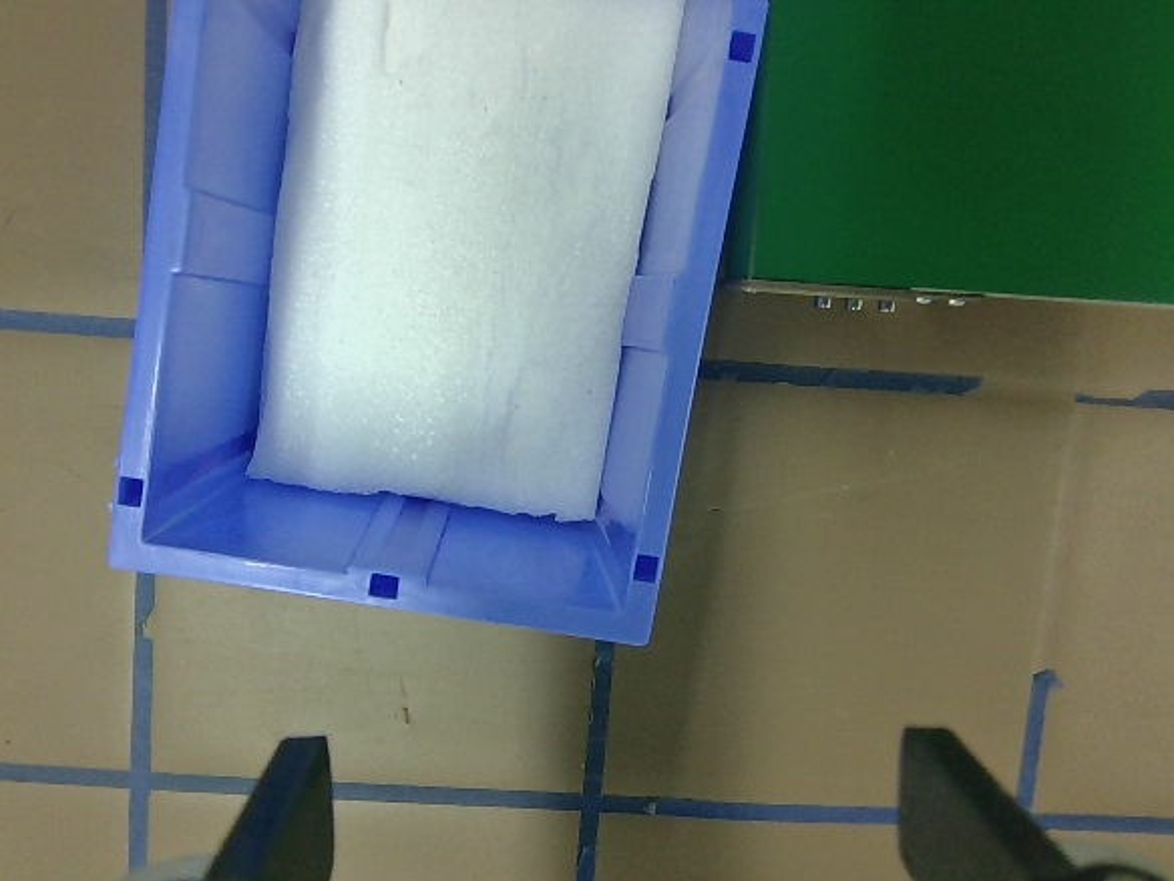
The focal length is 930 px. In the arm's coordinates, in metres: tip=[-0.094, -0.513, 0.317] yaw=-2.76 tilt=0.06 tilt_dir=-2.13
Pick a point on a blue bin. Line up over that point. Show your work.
Blue bin: pixel (189, 517)
Going straight down, the gripper lands at: (538, 495)
Offset right in the picture ≈ -0.141 m
Offset up in the picture ≈ 0.006 m (measured in the arm's xy plane; from this camera angle, the point appears below the landing spot)
Picture right, in the arm's axes = (cos(yaw), sin(yaw)) = (cos(-2.76), sin(-2.76)) = (-0.928, -0.372)
Picture up, in the arm's axes = (-sin(yaw), cos(yaw)) = (0.372, -0.928)
Move = offset right × picture right + offset up × picture up = -0.141 × (-0.928, -0.372) + 0.006 × (0.372, -0.928) = (0.133, 0.047) m
New position = tip + move = (-0.094, -0.513) + (0.133, 0.047) = (0.039, -0.466) m
Length of the move = √(0.133² + 0.047²) = 0.141 m
Already lined up (within 0.02 m)? 0.141 ≥ 0.02, so no
